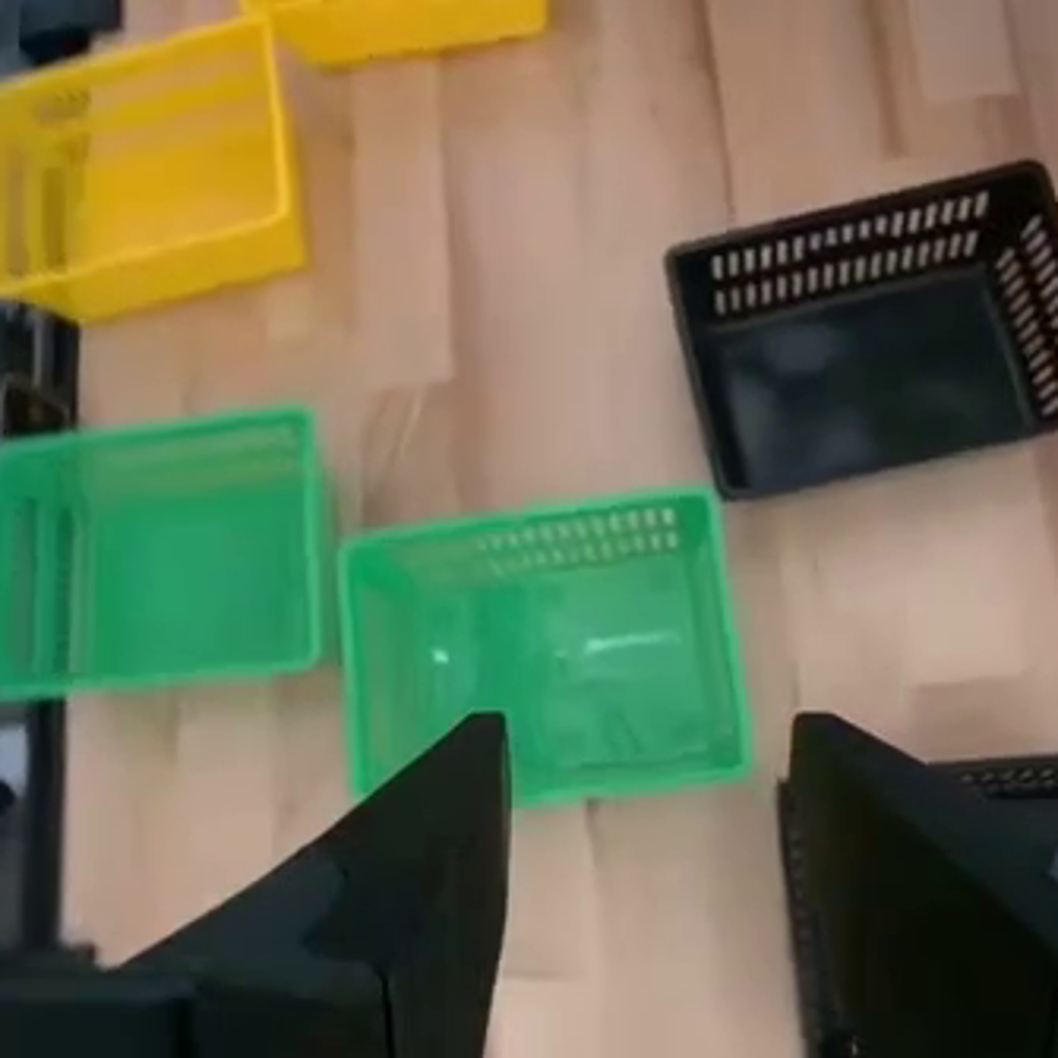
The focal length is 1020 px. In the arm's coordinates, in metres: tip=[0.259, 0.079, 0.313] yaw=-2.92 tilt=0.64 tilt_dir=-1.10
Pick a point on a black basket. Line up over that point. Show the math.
Black basket: at (895, 345)
Where the gripper would land: (733, 817)
Offset right in the picture ≈ 0.079 m
Offset up in the picture ≈ 0.204 m
Picture right, in the arm's axes = (cos(yaw), sin(yaw)) = (cos(-2.92), sin(-2.92)) = (-0.976, -0.220)
Picture up, in the arm's axes = (-sin(yaw), cos(yaw)) = (0.220, -0.976)
Move = offset right × picture right + offset up × picture up = 0.079 × (-0.976, -0.220) + 0.204 × (0.220, -0.976) = (-0.032, -0.216) m
New position = tip + move = (0.259, 0.079) + (-0.032, -0.216) = (0.227, -0.137) m
Distance to move = √((-0.032)² + (-0.216)²) = 0.218 m
Lined up already (within 0.02 m)? 0.218 ≥ 0.02, so no
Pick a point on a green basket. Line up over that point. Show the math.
Green basket: at (156, 522)
Where the gripper would land: (733, 817)
Offset right in the picture ≈ -0.266 m
Offset up in the picture ≈ 0.136 m
Picture right, in the arm's axes = (cos(yaw), sin(yaw)) = (cos(-2.92), sin(-2.92)) = (-0.976, -0.220)
Picture up, in the arm's axes = (-sin(yaw), cos(yaw)) = (0.220, -0.976)
Move = offset right × picture right + offset up × picture up = -0.266 × (-0.976, -0.220) + 0.136 × (0.220, -0.976) = (0.290, -0.074) m
New position = tip + move = (0.259, 0.079) + (0.290, -0.074) = (0.549, 0.005) m
Distance to move = √(0.290² + (-0.074)²) = 0.299 m
Lined up already (within 0.02 m)? 0.299 ≥ 0.02, so no
